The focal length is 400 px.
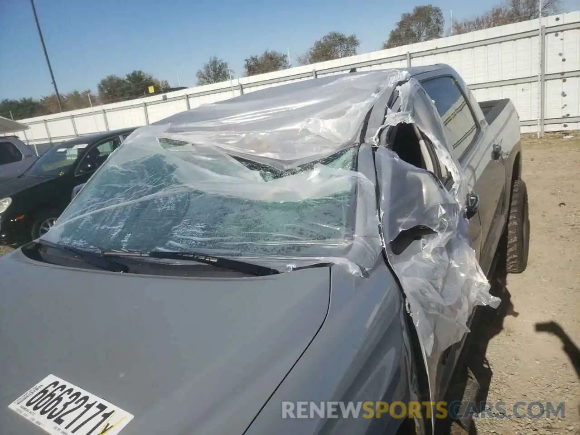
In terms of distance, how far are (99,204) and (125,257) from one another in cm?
55

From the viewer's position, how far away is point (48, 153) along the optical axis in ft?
22.1

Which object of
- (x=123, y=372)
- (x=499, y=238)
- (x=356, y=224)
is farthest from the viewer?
(x=499, y=238)

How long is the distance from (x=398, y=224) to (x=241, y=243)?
597 millimetres

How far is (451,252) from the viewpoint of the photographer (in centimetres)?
171

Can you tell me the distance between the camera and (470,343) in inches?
95.8

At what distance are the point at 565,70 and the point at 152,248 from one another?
952 centimetres

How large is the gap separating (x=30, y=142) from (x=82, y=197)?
76.4ft

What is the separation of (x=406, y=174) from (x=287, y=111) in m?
0.75

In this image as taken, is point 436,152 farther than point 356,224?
Yes

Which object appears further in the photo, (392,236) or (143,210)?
(143,210)

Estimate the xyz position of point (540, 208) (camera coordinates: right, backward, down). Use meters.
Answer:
(2.89, -4.65, -0.11)

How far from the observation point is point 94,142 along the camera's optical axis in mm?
6582

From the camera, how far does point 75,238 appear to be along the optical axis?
195 centimetres

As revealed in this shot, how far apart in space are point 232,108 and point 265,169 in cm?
48

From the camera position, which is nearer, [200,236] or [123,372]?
[123,372]

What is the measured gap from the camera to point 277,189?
5.65 ft

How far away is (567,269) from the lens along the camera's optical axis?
3289 millimetres

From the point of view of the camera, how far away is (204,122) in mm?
2158

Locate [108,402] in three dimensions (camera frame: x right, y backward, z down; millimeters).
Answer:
(-447, -996, 456)

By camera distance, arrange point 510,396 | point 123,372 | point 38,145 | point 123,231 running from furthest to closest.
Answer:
point 38,145
point 510,396
point 123,231
point 123,372

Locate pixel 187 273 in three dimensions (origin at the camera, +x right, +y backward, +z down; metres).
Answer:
(-0.37, -1.47, 0.21)

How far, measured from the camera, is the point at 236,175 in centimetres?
196
